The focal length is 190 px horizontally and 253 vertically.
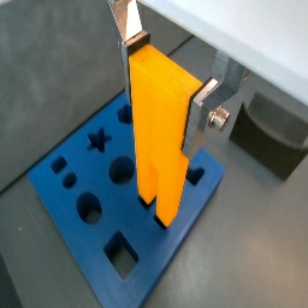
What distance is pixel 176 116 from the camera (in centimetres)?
12.5

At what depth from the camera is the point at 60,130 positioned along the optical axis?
393 mm

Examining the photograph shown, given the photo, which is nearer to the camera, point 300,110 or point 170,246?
point 170,246

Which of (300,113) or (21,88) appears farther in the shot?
(300,113)

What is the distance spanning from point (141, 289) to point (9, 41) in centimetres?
38.7

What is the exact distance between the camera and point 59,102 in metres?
0.390

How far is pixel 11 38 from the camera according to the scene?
0.341 m

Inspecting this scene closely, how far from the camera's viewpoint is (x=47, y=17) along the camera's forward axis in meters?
0.370

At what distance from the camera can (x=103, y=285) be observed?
227mm

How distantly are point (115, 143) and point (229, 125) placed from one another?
0.255 m

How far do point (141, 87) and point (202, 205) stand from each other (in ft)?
0.611

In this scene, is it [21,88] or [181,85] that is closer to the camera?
[181,85]

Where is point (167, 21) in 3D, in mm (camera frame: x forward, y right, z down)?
(533, 50, -287)

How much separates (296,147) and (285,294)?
0.565 feet

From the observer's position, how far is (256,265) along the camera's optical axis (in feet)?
0.928

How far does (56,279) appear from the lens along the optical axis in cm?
27.4

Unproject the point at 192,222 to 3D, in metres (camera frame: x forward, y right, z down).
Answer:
(0.267, 0.061, 0.071)
